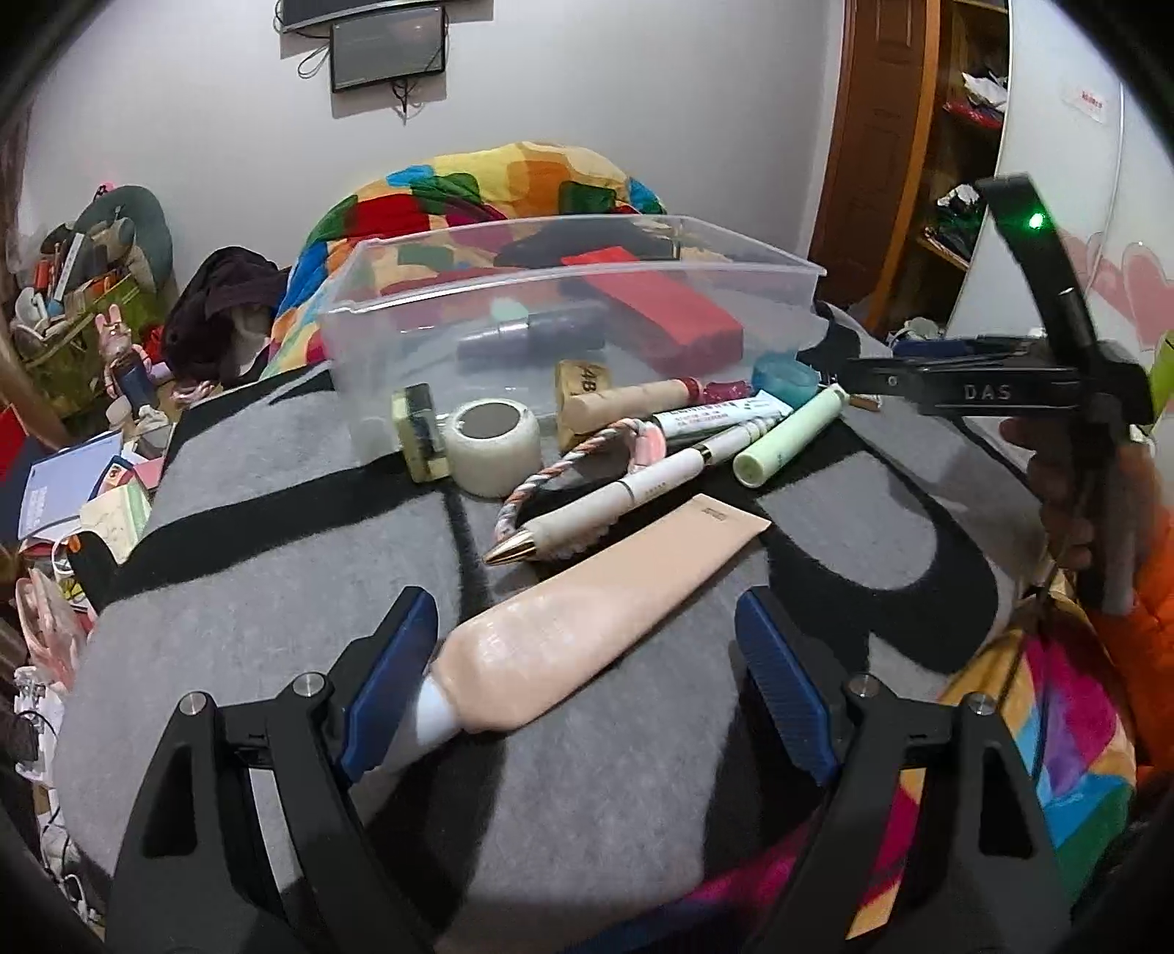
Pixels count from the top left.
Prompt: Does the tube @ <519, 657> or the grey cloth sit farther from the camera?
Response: The grey cloth.

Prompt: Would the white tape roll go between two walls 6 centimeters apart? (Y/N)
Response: Y.

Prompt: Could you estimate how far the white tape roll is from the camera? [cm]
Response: 16.1 centimeters.

